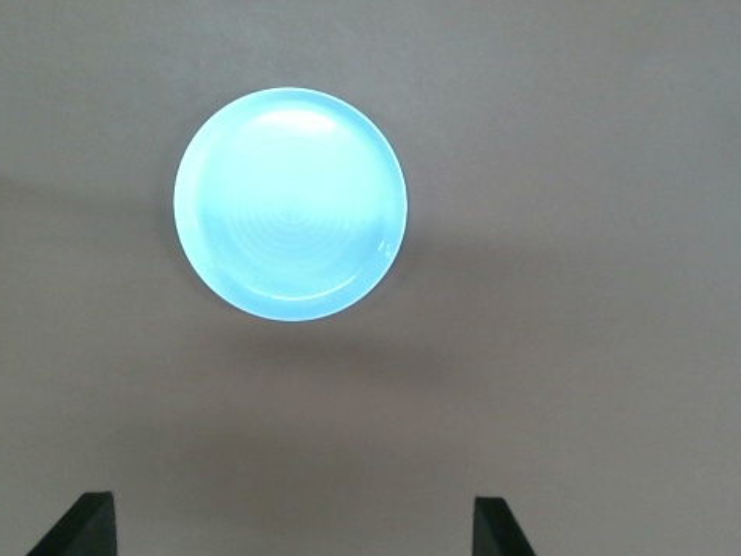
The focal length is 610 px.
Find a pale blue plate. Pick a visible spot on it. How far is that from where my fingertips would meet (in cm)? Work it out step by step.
Where the fingertips would meet: pixel (300, 512), depth: about 16.4 cm
Pale blue plate: pixel (290, 202), depth: about 50.1 cm
Ahead = object depth - fingertip depth = 50.1 - 16.4 = 33.7 cm
Right of the fingertips: about -3.1 cm
Down from the fingertips: about -13.2 cm
Distance = sqrt(ahead^2 + right^2 + down^2) = sqrt(33.7^2 + (-3.1)^2 + (-13.2)^2) = 36.3 cm
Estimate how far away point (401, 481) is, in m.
0.57
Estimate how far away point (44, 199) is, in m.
0.50
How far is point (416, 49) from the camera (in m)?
0.48
